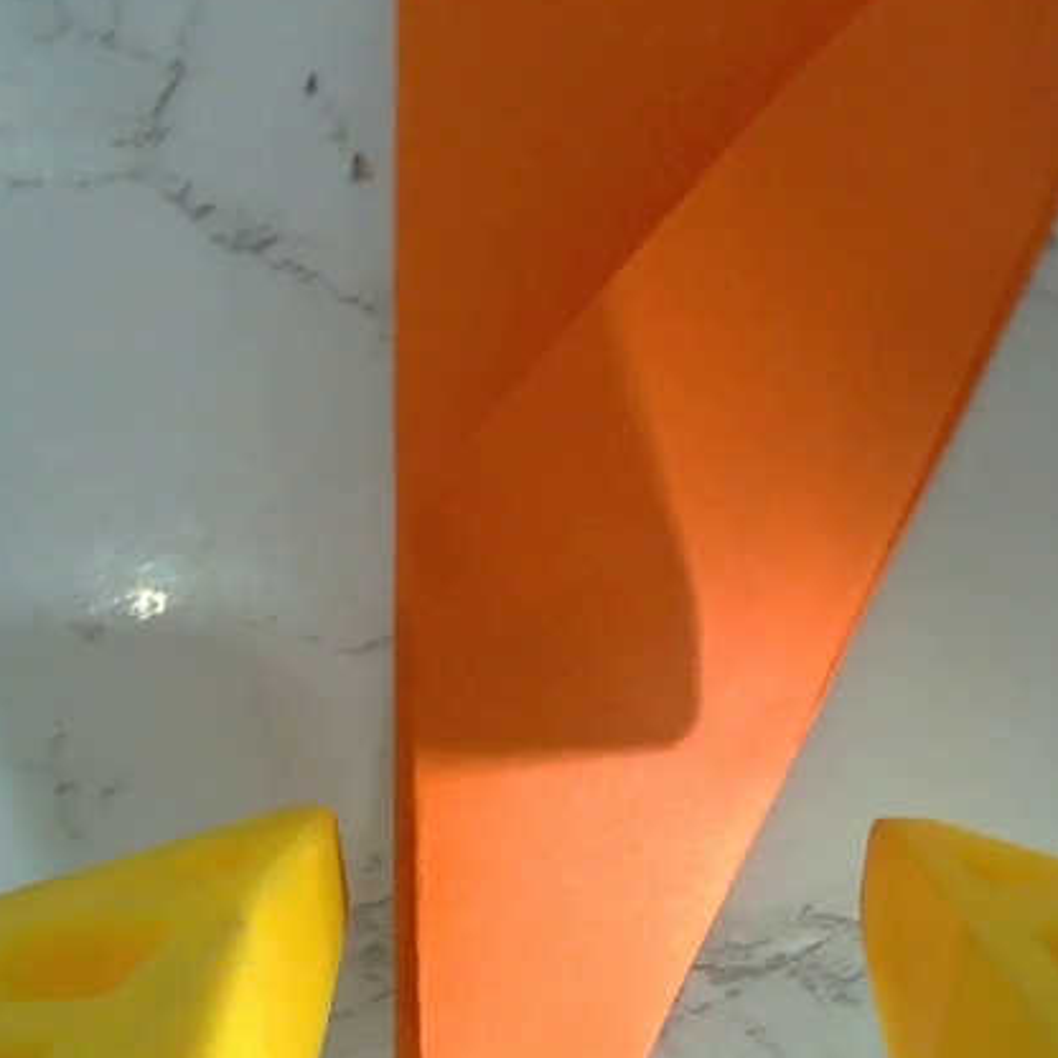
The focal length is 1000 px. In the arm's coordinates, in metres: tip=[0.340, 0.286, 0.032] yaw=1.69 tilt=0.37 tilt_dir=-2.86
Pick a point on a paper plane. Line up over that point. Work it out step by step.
Paper plane: pixel (654, 372)
Where the gripper would land: (619, 796)
Error right in the image ≈ 0.004 m
Error up in the image ≈ 0.047 m
Image right, in the arm's axes = (cos(yaw), sin(yaw)) = (cos(1.69), sin(1.69)) = (-0.119, 0.993)
Image up, in the arm's axes = (-sin(yaw), cos(yaw)) = (-0.993, -0.119)
Move = error right × image right + error up × image up = 0.004 × (-0.119, 0.993) + 0.047 × (-0.993, -0.119) = (-0.047, -0.002) m
Goal = tip + move = (0.340, 0.286) + (-0.047, -0.002) = (0.293, 0.284) m
Length of the move = √((-0.047)² + (-0.002)²) = 0.047 m
Lined up to begin with (within 0.02 m)? 0.047 ≥ 0.02, so no
